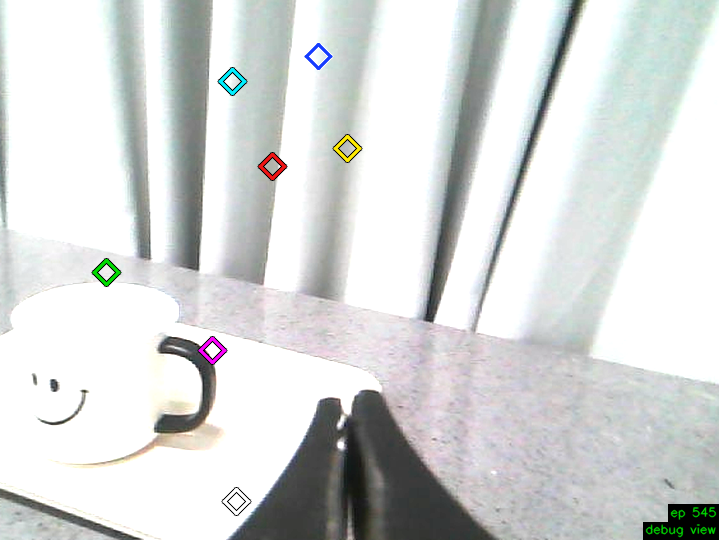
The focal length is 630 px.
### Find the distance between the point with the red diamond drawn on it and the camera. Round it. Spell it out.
Seventy centimetres

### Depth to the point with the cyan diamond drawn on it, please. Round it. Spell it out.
Sixty-five centimetres

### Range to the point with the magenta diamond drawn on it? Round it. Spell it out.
Fifty-four centimetres

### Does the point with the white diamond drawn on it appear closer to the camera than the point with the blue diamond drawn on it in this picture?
Yep

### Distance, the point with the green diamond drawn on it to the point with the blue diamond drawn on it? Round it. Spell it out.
Thirty-three centimetres

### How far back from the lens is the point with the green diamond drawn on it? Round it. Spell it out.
Sixty-nine centimetres

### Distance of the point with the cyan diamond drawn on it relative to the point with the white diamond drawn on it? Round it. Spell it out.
Forty-three centimetres

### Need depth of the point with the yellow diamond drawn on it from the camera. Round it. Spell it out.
Sixty-six centimetres

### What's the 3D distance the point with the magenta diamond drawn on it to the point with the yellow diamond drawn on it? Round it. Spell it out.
Twenty-six centimetres

